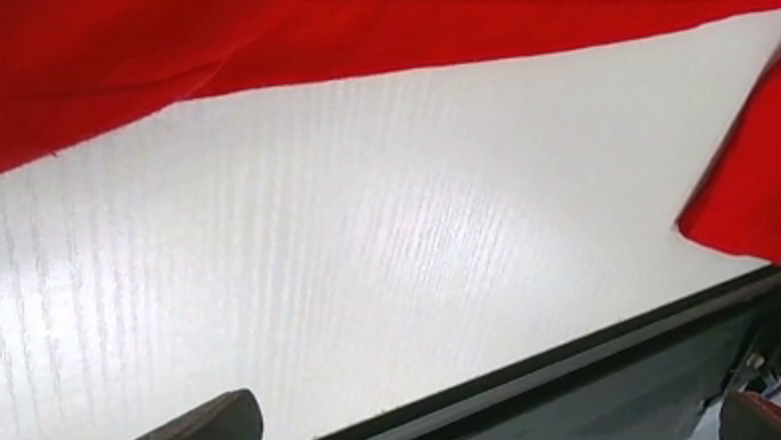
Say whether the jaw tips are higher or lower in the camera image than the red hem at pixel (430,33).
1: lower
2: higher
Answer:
1
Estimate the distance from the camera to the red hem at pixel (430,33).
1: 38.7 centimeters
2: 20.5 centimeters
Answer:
2
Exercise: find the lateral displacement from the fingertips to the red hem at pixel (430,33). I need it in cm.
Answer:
Left by 1.5 centimeters.
